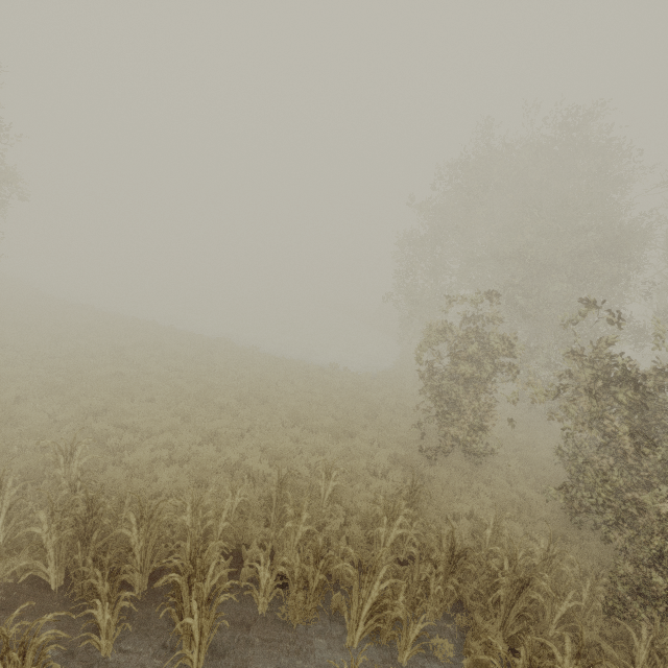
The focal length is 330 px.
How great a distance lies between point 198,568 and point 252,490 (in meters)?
3.18

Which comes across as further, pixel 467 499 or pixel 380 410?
pixel 380 410

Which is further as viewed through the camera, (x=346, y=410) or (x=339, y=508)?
(x=346, y=410)

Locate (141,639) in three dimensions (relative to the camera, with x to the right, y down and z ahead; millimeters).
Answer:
(-2980, 4724, 5168)

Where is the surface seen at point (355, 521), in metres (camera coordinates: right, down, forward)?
(0.51, 4.50, 8.02)

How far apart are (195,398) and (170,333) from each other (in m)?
10.6

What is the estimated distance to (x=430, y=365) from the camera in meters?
11.0

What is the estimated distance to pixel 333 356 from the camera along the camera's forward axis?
2573 cm

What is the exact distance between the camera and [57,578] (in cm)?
564

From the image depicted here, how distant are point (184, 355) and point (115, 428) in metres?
9.15

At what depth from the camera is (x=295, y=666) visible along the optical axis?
5188 millimetres

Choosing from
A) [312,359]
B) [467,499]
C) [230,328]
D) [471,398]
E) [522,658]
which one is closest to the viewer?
[522,658]

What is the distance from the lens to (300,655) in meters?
5.33

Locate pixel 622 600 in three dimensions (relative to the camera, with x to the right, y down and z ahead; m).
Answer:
(5.53, 5.11, 6.39)

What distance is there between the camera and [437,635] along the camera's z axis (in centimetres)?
566

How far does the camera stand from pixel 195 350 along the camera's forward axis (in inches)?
753

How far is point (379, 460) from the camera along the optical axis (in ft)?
35.9

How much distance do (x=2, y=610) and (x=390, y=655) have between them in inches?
245

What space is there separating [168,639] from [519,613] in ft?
18.8

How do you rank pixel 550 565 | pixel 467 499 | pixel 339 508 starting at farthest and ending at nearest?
pixel 467 499, pixel 339 508, pixel 550 565

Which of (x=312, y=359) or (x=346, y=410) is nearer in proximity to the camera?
(x=346, y=410)
